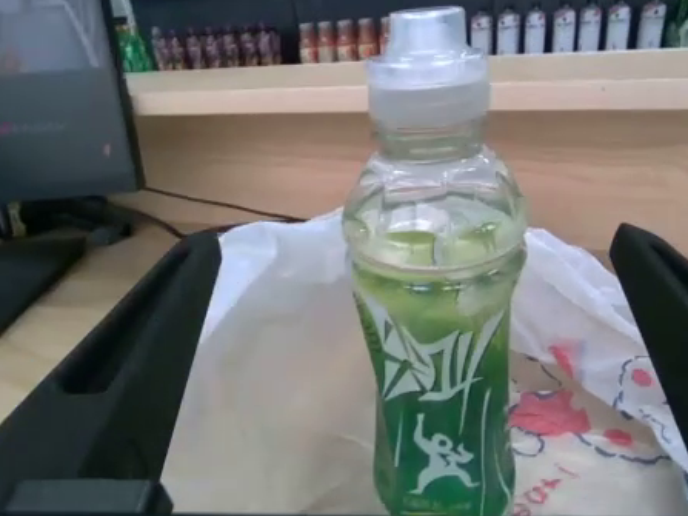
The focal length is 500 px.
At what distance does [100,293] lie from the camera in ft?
1.656

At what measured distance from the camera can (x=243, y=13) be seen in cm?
200.2

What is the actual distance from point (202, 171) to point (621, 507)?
503mm

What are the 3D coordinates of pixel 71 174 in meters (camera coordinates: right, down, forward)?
(-0.229, -0.070, 0.443)

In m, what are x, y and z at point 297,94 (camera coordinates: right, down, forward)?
(-0.035, -0.126, 0.392)

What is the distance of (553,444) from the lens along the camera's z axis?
0.928 feet

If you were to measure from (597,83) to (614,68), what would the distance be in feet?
0.151

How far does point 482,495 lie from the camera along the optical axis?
0.218 m

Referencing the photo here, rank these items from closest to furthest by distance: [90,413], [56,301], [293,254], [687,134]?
[90,413]
[293,254]
[687,134]
[56,301]

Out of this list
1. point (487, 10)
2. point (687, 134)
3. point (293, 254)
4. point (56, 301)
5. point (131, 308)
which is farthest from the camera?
point (487, 10)

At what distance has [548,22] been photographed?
1.677 meters

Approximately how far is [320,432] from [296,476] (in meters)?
0.031

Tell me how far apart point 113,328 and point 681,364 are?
4.08 inches

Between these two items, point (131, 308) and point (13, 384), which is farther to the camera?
point (13, 384)

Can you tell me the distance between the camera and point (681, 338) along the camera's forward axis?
0.089 metres

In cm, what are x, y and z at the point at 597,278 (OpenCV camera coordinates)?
(15.5, 1.2, 29.6)

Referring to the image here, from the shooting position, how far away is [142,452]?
0.274 ft

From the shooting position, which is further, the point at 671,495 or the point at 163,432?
the point at 671,495

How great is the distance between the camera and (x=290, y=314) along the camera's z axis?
0.251 m

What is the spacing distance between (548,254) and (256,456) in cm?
20.5

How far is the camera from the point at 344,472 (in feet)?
0.913

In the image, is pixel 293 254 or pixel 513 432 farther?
pixel 513 432

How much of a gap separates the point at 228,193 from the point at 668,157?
44.3 cm
